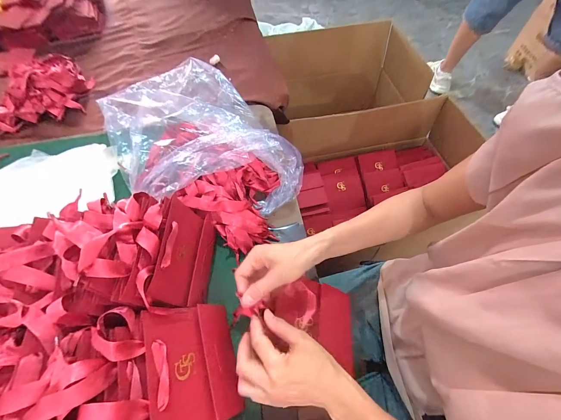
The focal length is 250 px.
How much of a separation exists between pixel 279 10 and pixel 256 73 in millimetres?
1369

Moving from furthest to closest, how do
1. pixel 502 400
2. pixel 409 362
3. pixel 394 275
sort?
pixel 394 275, pixel 409 362, pixel 502 400

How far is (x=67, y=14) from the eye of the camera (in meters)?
0.886

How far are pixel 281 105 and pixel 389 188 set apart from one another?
45.8cm

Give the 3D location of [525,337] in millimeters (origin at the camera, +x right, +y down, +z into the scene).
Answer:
(206, 107, 214)

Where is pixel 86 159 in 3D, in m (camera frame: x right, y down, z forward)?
(-0.424, -0.112, 0.557)

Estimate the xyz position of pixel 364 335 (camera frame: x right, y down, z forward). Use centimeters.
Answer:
(15.9, 23.8, 48.4)

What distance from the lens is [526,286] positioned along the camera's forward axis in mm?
221

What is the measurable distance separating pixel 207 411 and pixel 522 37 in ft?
6.517

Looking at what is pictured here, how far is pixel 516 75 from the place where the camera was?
1.346 m

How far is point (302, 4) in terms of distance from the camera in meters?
1.797

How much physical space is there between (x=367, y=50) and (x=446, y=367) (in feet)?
3.927

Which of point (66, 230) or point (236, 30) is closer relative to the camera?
point (66, 230)

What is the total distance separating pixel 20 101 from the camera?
0.662 meters

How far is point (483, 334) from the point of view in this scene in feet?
0.808

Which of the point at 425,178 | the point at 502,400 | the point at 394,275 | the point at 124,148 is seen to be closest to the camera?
the point at 502,400

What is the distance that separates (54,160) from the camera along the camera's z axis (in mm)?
545

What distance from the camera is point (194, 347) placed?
1.097ft

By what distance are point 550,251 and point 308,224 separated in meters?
0.626

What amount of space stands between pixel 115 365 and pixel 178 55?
88.6 centimetres

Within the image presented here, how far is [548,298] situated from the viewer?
0.667ft

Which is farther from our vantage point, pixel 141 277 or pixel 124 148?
pixel 124 148

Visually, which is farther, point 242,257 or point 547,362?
point 242,257
